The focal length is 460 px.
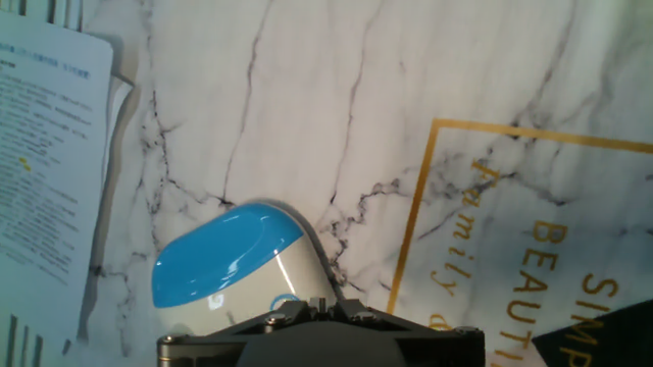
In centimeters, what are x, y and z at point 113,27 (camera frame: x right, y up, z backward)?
(-18.5, 13.0, -39.7)

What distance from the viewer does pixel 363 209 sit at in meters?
0.33

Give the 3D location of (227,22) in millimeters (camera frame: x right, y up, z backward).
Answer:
(-79, 120, -354)

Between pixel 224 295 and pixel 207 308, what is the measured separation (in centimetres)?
2.1

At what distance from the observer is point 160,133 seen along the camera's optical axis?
391 mm

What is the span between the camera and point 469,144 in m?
0.30

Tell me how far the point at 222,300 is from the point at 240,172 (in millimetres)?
99

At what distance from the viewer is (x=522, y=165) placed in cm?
28.6

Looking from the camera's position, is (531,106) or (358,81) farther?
(358,81)

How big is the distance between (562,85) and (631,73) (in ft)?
0.11

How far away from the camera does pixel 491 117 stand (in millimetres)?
290

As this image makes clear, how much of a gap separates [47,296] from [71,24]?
0.871ft

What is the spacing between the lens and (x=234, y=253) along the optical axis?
1.126 ft

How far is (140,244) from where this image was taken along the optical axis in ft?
1.36

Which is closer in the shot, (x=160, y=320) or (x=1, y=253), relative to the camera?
(x=160, y=320)

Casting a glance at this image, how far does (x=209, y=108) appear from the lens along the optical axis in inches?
14.56

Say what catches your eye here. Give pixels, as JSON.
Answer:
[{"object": "blue-ringed button", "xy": [281, 301]}]

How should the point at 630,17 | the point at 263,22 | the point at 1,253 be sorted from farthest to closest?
the point at 1,253 > the point at 263,22 > the point at 630,17
